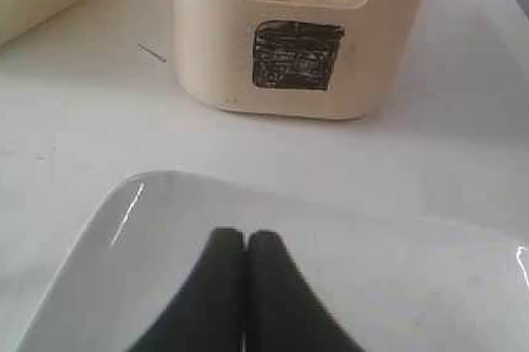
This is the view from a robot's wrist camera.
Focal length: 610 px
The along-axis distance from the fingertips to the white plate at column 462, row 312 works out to 16.0 centimeters.
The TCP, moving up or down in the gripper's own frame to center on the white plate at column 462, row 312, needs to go 13.9 centimeters down.
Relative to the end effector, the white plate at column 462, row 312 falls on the right.
